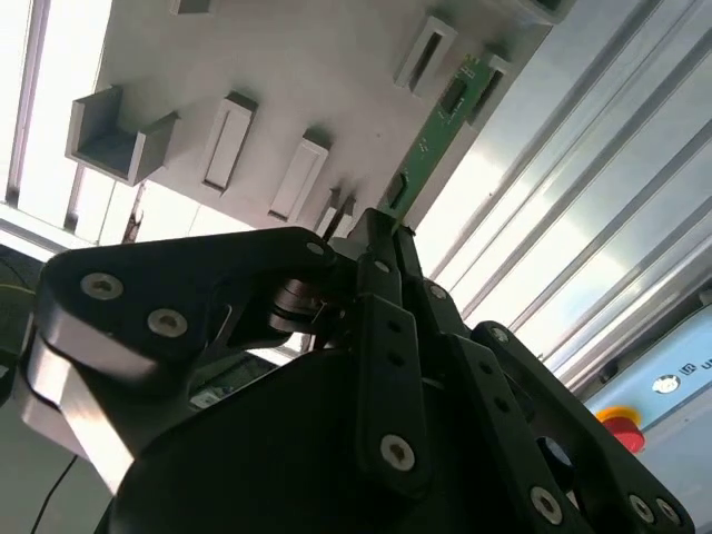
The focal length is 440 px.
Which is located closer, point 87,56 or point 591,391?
point 87,56

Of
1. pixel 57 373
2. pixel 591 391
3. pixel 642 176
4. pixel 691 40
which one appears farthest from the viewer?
pixel 591 391

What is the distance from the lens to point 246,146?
0.861 ft

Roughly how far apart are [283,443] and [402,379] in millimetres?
25

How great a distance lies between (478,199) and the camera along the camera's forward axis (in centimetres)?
28.2

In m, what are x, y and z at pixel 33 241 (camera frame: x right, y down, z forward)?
(-0.233, -0.016, 0.317)

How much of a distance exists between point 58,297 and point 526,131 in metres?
0.254

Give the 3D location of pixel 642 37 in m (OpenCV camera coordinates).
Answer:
(0.152, -0.119, 0.229)

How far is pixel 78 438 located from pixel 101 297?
25mm

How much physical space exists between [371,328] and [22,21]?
0.281 m

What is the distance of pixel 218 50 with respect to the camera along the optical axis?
236 mm

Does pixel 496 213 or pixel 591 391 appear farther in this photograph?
pixel 591 391

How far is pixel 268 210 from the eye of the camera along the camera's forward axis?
284mm

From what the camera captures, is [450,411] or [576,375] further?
[576,375]

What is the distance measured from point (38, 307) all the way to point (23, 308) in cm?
165.9

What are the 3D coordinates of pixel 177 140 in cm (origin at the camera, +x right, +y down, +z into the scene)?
(-10.6, -7.4, 26.4)

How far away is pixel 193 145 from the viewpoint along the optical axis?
0.867ft

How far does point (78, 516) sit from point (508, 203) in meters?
1.697

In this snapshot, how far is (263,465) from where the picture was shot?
0.204 feet

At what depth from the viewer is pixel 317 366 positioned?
8.5cm

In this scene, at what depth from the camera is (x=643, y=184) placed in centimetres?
27.0

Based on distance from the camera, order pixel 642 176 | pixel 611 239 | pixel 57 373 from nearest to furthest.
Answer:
pixel 57 373
pixel 642 176
pixel 611 239

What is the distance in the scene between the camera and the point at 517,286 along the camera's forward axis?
315 millimetres
